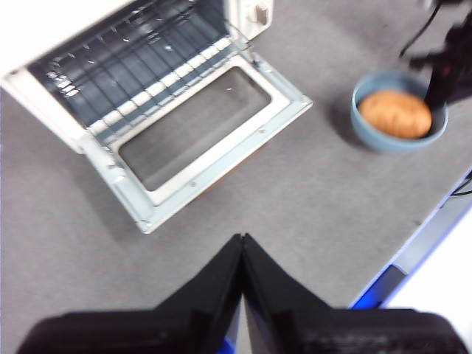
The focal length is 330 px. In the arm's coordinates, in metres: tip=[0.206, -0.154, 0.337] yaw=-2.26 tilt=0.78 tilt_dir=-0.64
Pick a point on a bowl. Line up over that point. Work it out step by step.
Bowl: at (369, 133)
Going straight down, the gripper lands at: (256, 308)
Offset right in the image ≈ 0.159 m
Offset up in the image ≈ 0.216 m
Image right, in the arm's axes = (cos(yaw), sin(yaw)) = (cos(-2.26), sin(-2.26)) = (-0.636, -0.772)
Image up, in the arm's axes = (-sin(yaw), cos(yaw)) = (0.772, -0.636)
Move = offset right × image right + offset up × image up = 0.159 × (-0.636, -0.772) + 0.216 × (0.772, -0.636) = (0.066, -0.260) m
New position = tip + move = (0.206, -0.154) + (0.066, -0.260) = (0.272, -0.414) m
Length of the move = √(0.066² + (-0.260)²) = 0.268 m
Lined up before the move (within 0.02 m)? 0.268 ≥ 0.02, so no
